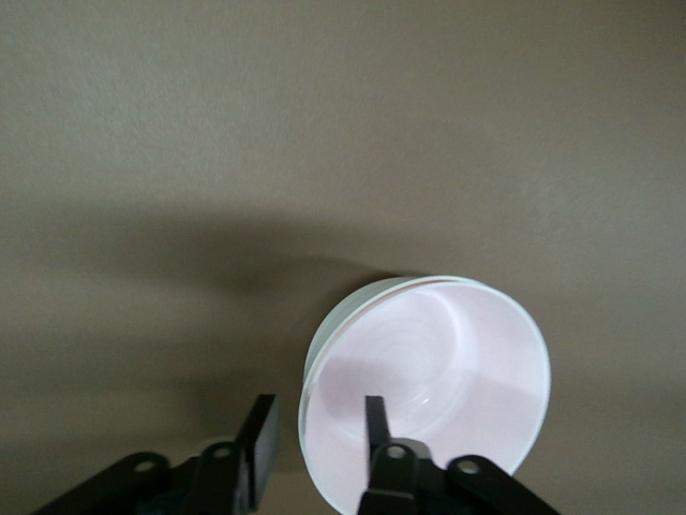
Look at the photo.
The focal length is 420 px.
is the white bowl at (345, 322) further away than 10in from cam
No
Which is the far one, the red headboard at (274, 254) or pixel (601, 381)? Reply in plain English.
I can't find the red headboard in this picture.
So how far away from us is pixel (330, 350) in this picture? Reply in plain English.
Looking through the camera, pixel (330, 350) is about 6.7in away.
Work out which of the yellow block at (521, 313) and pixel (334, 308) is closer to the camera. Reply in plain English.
No yellow block in view, so I can't say.
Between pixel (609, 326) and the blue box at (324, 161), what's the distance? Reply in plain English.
I'd need a view that shows the blue box, and this one doesn't.
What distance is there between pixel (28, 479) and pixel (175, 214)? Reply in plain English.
The direct distance between pixel (28, 479) and pixel (175, 214) works out to 5.6in.
